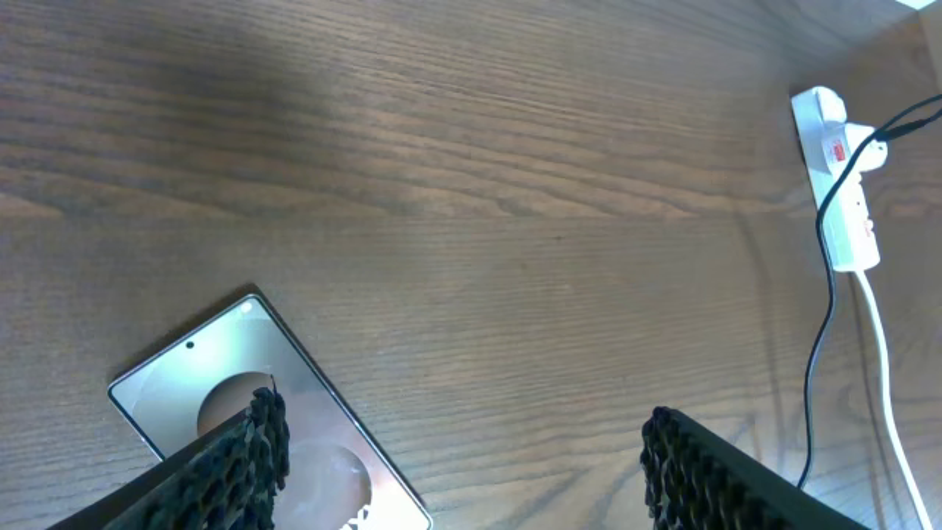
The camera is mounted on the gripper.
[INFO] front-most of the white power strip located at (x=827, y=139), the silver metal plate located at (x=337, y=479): The silver metal plate.
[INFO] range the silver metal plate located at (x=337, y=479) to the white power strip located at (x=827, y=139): 577 mm.
